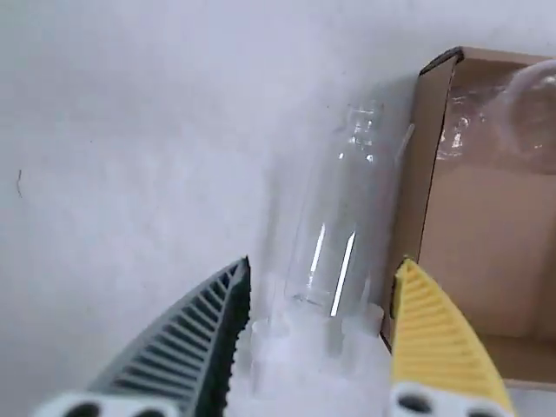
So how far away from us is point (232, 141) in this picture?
Close to 21.8 centimetres.
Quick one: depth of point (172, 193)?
Depth: 22.1 centimetres.
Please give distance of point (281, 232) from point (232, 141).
About 5.9 centimetres apart.
